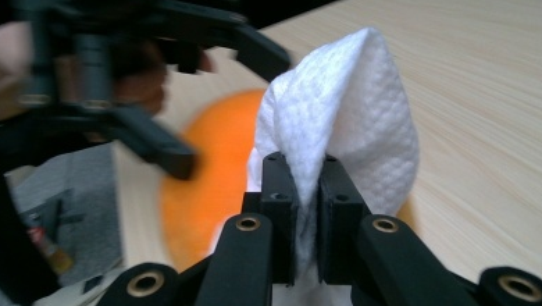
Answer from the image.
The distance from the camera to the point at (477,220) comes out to 19.5 cm.
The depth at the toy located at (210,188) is 12.1 cm.
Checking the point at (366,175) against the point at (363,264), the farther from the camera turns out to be the point at (366,175).
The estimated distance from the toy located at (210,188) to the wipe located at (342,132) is 5.7 cm.
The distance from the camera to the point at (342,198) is 7.6 cm.
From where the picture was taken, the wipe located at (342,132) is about 9.7 cm away.
